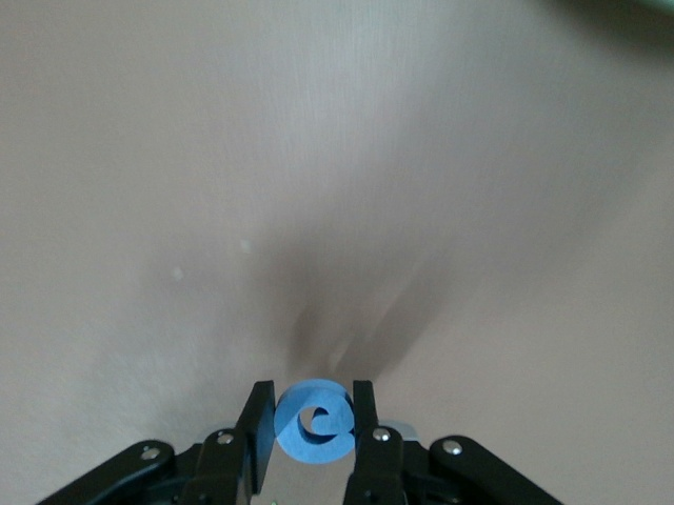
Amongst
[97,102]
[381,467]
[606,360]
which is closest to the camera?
[381,467]

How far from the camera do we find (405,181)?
0.567ft

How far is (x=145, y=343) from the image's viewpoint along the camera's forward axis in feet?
0.582

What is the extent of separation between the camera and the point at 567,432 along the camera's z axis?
19.2 centimetres

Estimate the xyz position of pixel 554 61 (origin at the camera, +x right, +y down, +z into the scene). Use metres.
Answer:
(0.089, -0.080, 0.167)

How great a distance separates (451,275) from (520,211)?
0.133 feet

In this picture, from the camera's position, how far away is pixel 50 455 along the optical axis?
18.3 cm

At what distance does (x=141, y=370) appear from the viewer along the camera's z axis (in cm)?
17.9

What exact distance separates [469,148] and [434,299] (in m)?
0.066

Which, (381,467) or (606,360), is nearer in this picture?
(381,467)

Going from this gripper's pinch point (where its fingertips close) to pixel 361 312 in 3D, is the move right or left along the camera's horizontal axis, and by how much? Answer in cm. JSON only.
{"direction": "right", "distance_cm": 2.1}

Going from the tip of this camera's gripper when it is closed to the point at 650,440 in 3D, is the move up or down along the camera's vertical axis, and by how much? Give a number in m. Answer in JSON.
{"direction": "down", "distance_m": 0.030}

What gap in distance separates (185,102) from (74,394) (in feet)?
0.447

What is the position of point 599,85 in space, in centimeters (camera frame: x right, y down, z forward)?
(10.9, -7.1, 16.9)

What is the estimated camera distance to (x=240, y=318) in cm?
17.8

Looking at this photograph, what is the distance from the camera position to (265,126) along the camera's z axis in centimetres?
16.7

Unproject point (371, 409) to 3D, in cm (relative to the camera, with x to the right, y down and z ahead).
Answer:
(1.0, 5.1, 13.4)

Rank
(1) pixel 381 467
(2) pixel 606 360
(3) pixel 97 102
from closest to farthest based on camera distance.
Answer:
(1) pixel 381 467 < (3) pixel 97 102 < (2) pixel 606 360

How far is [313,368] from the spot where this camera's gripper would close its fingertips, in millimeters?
20

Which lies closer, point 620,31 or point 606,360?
point 620,31

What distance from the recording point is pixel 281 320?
0.179 m

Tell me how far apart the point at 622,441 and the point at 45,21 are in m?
0.312

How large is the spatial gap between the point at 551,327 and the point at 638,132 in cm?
9.2

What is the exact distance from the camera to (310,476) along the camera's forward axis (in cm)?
18.9

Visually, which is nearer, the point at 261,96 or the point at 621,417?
the point at 261,96

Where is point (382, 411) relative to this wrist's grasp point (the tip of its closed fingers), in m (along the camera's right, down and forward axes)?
(0.031, 0.013, 0.023)
